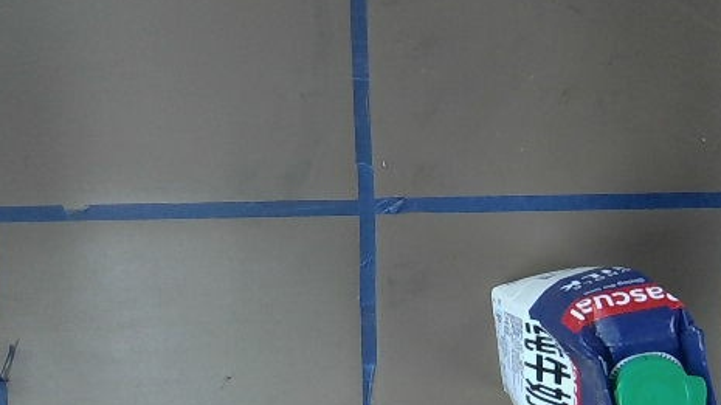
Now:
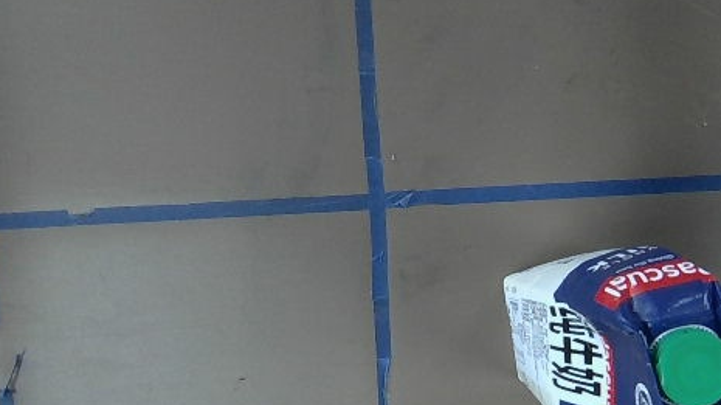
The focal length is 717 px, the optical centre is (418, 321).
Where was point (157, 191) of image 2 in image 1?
[150, 190]
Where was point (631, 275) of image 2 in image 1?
[598, 298]
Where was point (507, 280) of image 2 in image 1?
[495, 291]
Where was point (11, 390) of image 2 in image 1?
[5, 379]
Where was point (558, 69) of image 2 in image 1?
[554, 79]
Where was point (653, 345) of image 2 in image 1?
[614, 370]
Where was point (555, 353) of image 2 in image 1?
[529, 370]
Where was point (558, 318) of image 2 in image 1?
[532, 335]
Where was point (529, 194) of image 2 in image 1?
[520, 205]
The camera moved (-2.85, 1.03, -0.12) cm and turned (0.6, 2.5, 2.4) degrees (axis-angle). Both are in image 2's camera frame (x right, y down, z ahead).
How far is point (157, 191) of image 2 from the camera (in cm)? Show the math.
In image 1: (150, 190)
Lens distortion: small
Without the rotation = (150, 190) rotated by (-0.6, -2.5, -2.4) degrees = (109, 208)
Shift in x = 109 - 157 = -48 px
Pixels from centre = 109 - 418 = -309 px
Depth = (focal length * move right - pixels from centre * move ahead) / shift = (717 * (-2.85) - (-309) * (-0.12)) / (-48) = (-2043.45 - 37.08) / (-48) = -2080.53 / (-48) = 43.3 cm
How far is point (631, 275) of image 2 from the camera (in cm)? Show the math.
In image 1: (598, 298)
Lens distortion: small
Without the rotation = (598, 298) rotated by (-0.6, -2.5, -2.4) degrees = (564, 299)
Shift in x = 564 - 631 = -67 px
Pixels from centre = 564 - 418 = 146 px
Depth = (focal length * move right - pixels from centre * move ahead) / shift = (717 * (-2.85) - 146 * (-0.12)) / (-67) = (-2043.45 - (-17.52)) / (-67) = -2025.93 / (-67) = 30.2 cm
